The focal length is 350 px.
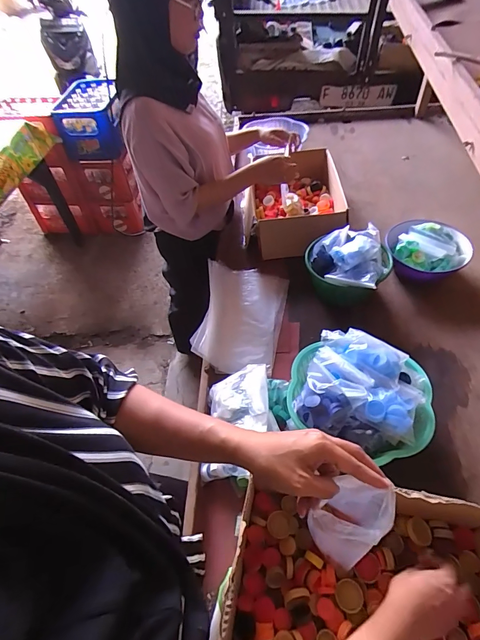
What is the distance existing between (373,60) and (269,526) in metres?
2.424

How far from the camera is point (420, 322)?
2.837ft

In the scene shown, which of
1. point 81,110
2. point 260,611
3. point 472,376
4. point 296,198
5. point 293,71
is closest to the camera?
point 260,611

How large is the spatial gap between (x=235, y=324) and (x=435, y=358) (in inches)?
17.81

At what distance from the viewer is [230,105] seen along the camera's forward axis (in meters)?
2.289

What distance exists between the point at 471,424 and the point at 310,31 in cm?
249.9

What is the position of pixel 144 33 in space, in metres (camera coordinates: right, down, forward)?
(-0.203, -0.610, 0.745)

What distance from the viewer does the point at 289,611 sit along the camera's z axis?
521 mm

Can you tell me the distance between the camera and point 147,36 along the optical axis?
759 mm

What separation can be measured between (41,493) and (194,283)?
3.289 feet

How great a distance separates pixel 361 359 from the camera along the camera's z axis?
2.154 feet

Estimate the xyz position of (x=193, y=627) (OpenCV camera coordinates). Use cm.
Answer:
(-3.6, 23.9, 27.2)

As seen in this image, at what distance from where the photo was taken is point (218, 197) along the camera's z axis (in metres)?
0.889

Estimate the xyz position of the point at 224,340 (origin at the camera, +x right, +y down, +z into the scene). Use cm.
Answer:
(-3.7, 4.8, 82.9)

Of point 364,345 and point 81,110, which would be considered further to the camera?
point 81,110

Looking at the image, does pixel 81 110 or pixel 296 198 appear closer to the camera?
pixel 296 198

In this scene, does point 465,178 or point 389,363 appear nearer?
point 389,363

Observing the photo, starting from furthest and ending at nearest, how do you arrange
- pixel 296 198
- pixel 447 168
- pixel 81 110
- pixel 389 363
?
1. pixel 81 110
2. pixel 447 168
3. pixel 296 198
4. pixel 389 363

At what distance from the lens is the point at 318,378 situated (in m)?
0.636

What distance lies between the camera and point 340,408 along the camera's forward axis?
605mm

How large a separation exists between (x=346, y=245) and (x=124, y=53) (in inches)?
27.74

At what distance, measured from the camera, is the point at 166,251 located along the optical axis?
1.114m

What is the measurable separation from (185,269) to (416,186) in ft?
2.757
